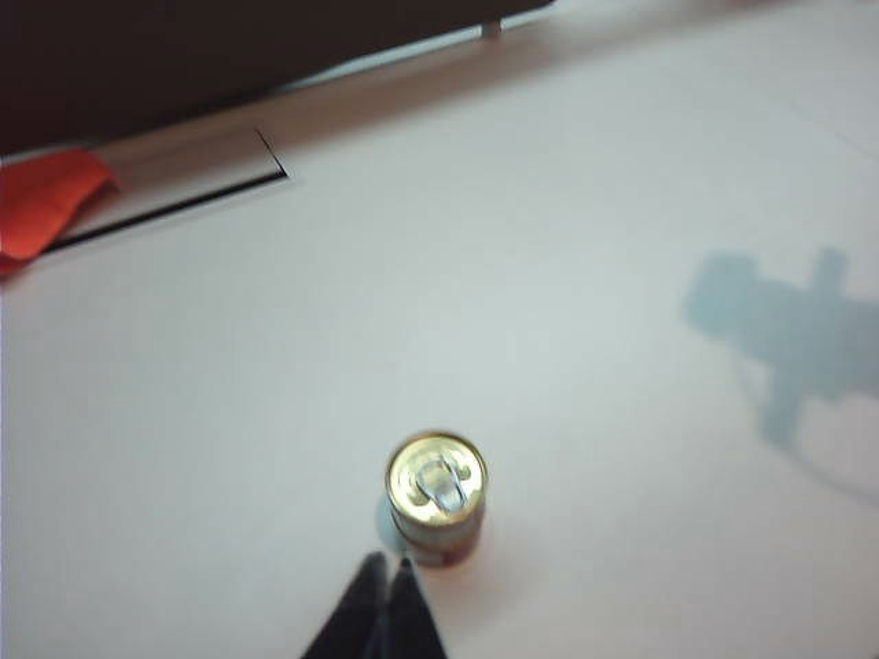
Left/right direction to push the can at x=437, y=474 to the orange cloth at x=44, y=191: left.
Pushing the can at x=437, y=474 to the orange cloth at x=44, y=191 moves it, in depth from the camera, farther
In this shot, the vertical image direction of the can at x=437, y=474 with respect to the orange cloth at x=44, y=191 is down.
